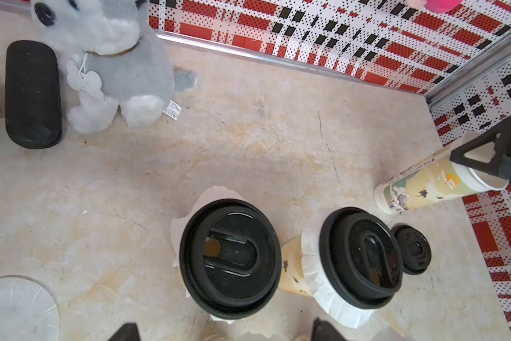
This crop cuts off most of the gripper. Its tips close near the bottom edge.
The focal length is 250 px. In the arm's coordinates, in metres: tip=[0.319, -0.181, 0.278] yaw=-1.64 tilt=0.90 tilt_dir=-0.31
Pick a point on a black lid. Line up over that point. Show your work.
Black lid: pixel (229, 245)
Spot straight below the gripper: (167, 312)
Gap right in the image ~ 0.030 m
Gap up in the image ~ 0.050 m
Image right, in the arm's axes = (cos(yaw), sin(yaw)) = (cos(-1.64), sin(-1.64)) = (-0.069, -0.998)
Image up, in the arm's axes = (-sin(yaw), cos(yaw)) = (0.998, -0.069)
Move = gap right * image right + gap up * image up = 0.030 * (-0.069, -0.998) + 0.050 * (0.998, -0.069) = (0.048, -0.033) m
Goal = tip + move = (0.319, -0.181) + (0.048, -0.033) = (0.367, -0.214) m
Length of the move = sqrt(0.048**2 + (-0.033)**2) = 0.058 m
Lined up already (within 0.02 m)? 0.058 >= 0.02, so no
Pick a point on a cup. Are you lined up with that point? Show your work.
Cup: pixel (435, 181)
Spot straight below the gripper: (167, 312)
Gap right in the image ~ 0.388 m
Gap up in the image ~ 0.176 m
Image right, in the arm's axes = (cos(yaw), sin(yaw)) = (cos(-1.64), sin(-1.64)) = (-0.069, -0.998)
Image up, in the arm's axes = (-sin(yaw), cos(yaw)) = (0.998, -0.069)
Move = gap right * image right + gap up * image up = 0.388 * (-0.069, -0.998) + 0.176 * (0.998, -0.069) = (0.149, -0.399) m
Goal = tip + move = (0.319, -0.181) + (0.149, -0.399) = (0.468, -0.580) m
Length of the move = sqrt(0.149**2 + (-0.399)**2) = 0.426 m
Lined up (within 0.02 m)? 0.426 >= 0.02, so no
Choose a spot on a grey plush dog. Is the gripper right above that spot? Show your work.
Grey plush dog: pixel (90, 12)
Spot straight below the gripper: (167, 312)
Gap right in the image ~ -0.109 m
Gap up in the image ~ 0.254 m
Image right, in the arm's axes = (cos(yaw), sin(yaw)) = (cos(-1.64), sin(-1.64)) = (-0.069, -0.998)
Image up, in the arm's axes = (-sin(yaw), cos(yaw)) = (0.998, -0.069)
Move = gap right * image right + gap up * image up = -0.109 * (-0.069, -0.998) + 0.254 * (0.998, -0.069) = (0.261, 0.091) m
Goal = tip + move = (0.319, -0.181) + (0.261, 0.091) = (0.580, -0.090) m
Length of the move = sqrt(0.261**2 + 0.091**2) = 0.276 m
Lined up (within 0.02 m)? 0.276 >= 0.02, so no
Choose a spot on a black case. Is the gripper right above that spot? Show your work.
Black case: pixel (33, 107)
Spot straight below the gripper: (167, 312)
Gap right in the image ~ -0.200 m
Gap up in the image ~ 0.239 m
Image right, in the arm's axes = (cos(yaw), sin(yaw)) = (cos(-1.64), sin(-1.64)) = (-0.069, -0.998)
Image up, in the arm's axes = (-sin(yaw), cos(yaw)) = (0.998, -0.069)
Move = gap right * image right + gap up * image up = -0.200 * (-0.069, -0.998) + 0.239 * (0.998, -0.069) = (0.252, 0.183) m
Goal = tip + move = (0.319, -0.181) + (0.252, 0.183) = (0.571, 0.002) m
Length of the move = sqrt(0.252**2 + 0.183**2) = 0.311 m
Lined up (within 0.02 m)? 0.311 >= 0.02, so no
